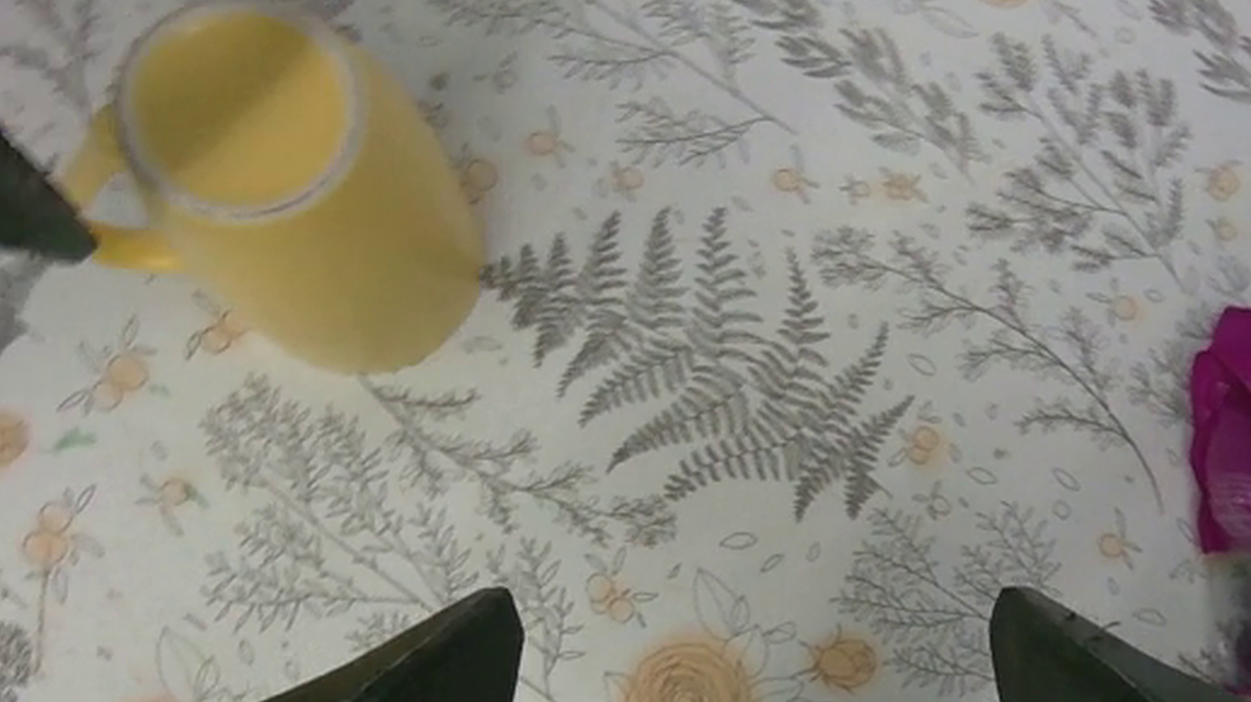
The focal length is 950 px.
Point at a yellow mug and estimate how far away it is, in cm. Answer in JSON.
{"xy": [291, 173], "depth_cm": 22.1}
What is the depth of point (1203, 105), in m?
0.369
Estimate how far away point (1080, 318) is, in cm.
35.2
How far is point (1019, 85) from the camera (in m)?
0.360
